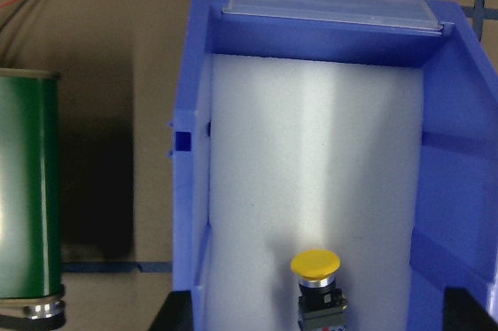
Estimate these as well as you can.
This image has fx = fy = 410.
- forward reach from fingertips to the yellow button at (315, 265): 0.154 m
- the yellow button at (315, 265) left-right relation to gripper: right
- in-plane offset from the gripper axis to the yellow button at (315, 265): 0.011 m to the right, then 0.048 m down
